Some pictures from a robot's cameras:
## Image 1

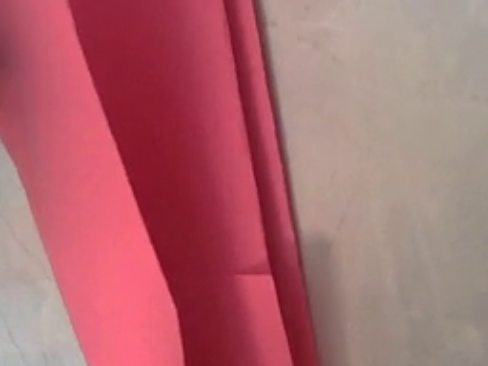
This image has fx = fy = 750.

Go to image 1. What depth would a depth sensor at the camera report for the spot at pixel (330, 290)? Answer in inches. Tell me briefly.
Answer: 3.0 in or so.
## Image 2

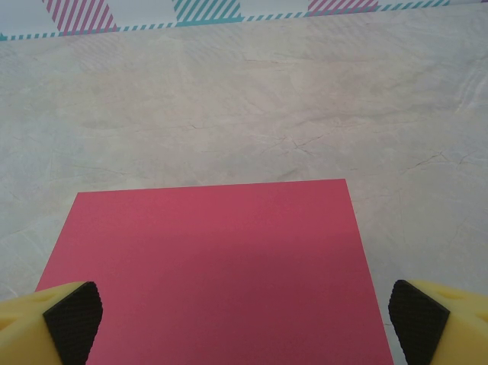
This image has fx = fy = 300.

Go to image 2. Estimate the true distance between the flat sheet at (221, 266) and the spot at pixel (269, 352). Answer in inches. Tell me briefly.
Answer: Best guess: 2.0 in.
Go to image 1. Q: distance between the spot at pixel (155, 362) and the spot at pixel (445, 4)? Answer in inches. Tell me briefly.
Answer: It's about 2.0 in.
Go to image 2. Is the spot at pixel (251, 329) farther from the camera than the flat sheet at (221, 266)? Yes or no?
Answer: no
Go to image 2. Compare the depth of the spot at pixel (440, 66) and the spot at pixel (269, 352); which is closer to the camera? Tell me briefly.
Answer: Closer: the spot at pixel (269, 352)
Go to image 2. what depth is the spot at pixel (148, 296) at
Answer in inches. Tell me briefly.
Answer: That's 6.4 in.
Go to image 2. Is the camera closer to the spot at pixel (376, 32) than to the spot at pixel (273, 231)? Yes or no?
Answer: no
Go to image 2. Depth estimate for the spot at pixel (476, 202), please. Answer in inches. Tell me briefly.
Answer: About 7.1 in.
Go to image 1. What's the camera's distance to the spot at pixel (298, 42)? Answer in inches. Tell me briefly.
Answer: Close to 3.0 in.
